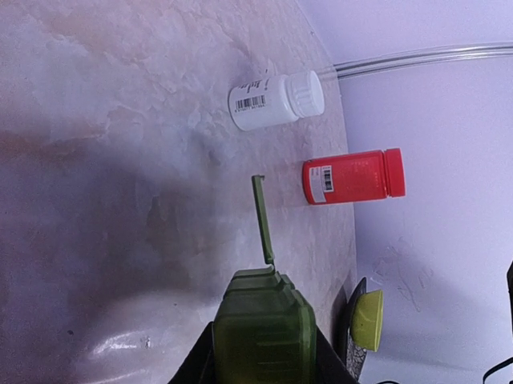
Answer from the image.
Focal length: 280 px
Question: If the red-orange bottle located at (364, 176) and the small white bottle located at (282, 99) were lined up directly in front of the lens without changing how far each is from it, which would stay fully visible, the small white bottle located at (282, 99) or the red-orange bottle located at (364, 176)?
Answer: The small white bottle.

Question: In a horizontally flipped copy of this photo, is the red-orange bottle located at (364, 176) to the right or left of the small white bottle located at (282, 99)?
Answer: Left.

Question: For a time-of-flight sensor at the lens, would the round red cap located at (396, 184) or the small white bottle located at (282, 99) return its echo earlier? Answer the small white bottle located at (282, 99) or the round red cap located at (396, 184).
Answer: The small white bottle.

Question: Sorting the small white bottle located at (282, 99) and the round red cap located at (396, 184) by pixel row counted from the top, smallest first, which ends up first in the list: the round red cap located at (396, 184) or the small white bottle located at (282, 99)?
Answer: The small white bottle.

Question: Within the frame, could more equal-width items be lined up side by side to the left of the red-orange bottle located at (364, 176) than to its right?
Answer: Yes.

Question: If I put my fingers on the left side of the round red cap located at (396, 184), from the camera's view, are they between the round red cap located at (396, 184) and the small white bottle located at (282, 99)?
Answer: Yes.

